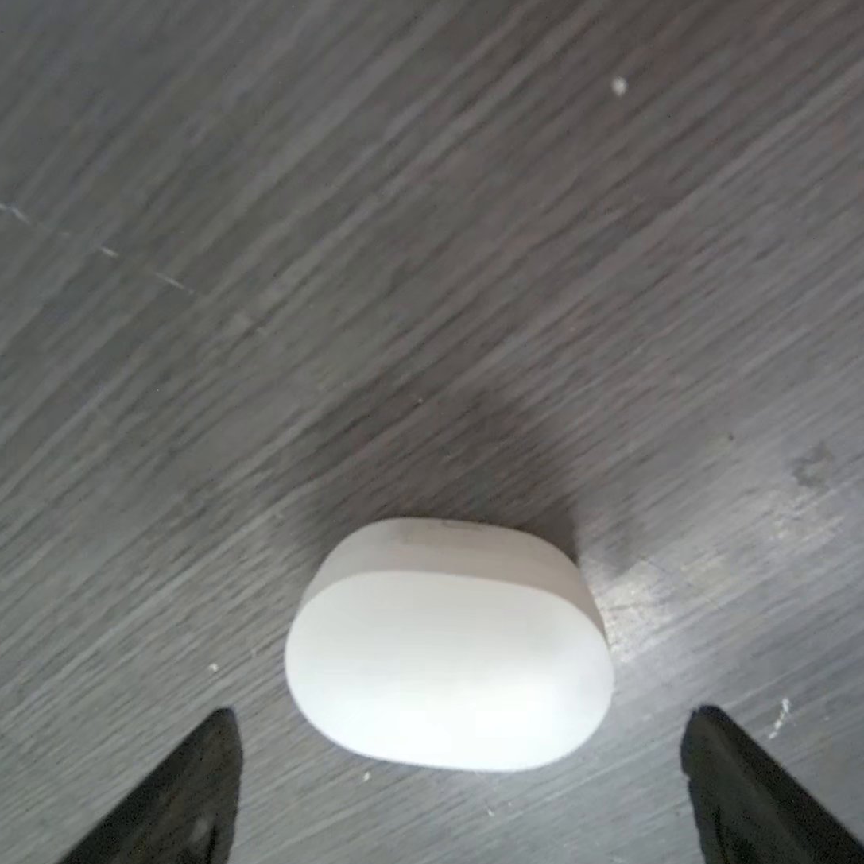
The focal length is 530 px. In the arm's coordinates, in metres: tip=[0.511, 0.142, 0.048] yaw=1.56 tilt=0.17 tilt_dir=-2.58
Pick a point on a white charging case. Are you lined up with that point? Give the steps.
White charging case: pixel (446, 648)
Where the gripper would land: (464, 709)
Gap right in the picture: about -0.003 m
Gap up in the picture: about 0.012 m
Picture right, in the arm's axes = (cos(yaw), sin(yaw)) = (cos(1.56), sin(1.56)) = (0.011, 1.000)
Picture up, in the arm's axes = (-sin(yaw), cos(yaw)) = (-1.000, 0.011)
Move = gap right * picture right + gap up * picture up = -0.003 * (0.011, 1.000) + 0.012 * (-1.000, 0.011) = (-0.012, -0.003) m
Goal = tip + move = (0.511, 0.142) + (-0.012, -0.003) = (0.499, 0.139) m
Length of the move = sqrt((-0.012)^2 + (-0.003)^2) = 0.012 m
Lined up (within 0.02 m)? 0.012 < 0.02, so yes
